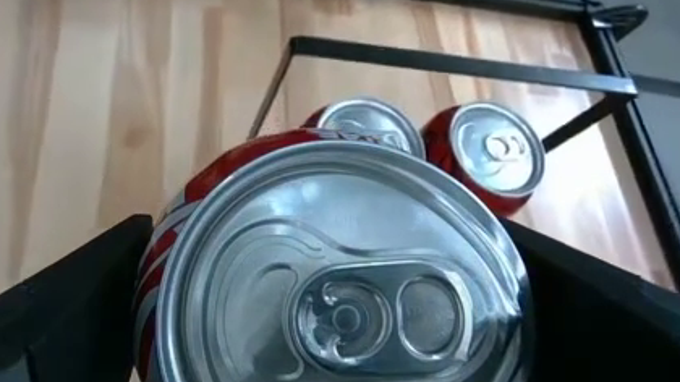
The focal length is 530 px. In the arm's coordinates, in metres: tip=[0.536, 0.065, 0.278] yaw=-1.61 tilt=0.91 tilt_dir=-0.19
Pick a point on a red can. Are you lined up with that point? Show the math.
Red can: pixel (337, 295)
Where the gripper would land if it went straight down: (325, 244)
Gap right in the picture ≈ -0.004 m
Gap up in the picture ≈ -0.016 m
Picture right, in the arm's axes = (cos(yaw), sin(yaw)) = (cos(-1.61), sin(-1.61)) = (-0.039, -0.999)
Picture up, in the arm's axes = (-sin(yaw), cos(yaw)) = (0.999, -0.039)
Move = gap right × picture right + gap up × picture up = -0.004 × (-0.039, -0.999) + (-0.016) × (0.999, -0.039) = (-0.016, 0.005) m
Target = tip + move = (0.536, 0.065) + (-0.016, 0.005) = (0.520, 0.070) m
Distance to move = √((-0.016)² + 0.005²) = 0.017 m
Lined up (within 0.02 m)? 0.017 < 0.02, so yes
